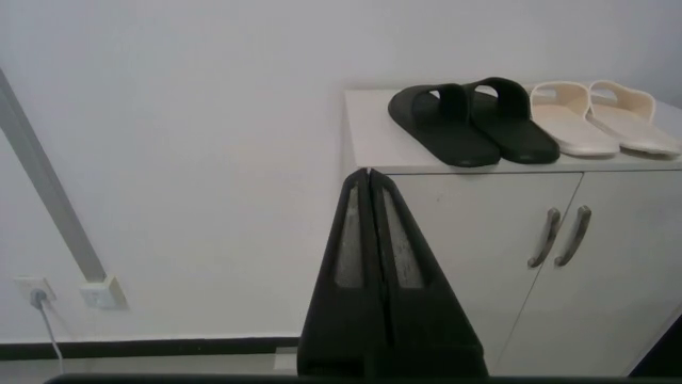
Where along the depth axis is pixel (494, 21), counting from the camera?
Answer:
About 23.0 in from the camera.
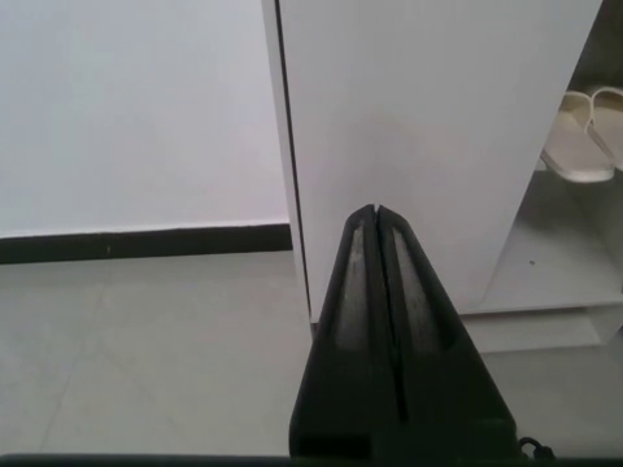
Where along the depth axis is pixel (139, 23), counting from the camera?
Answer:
About 22.9 in from the camera.
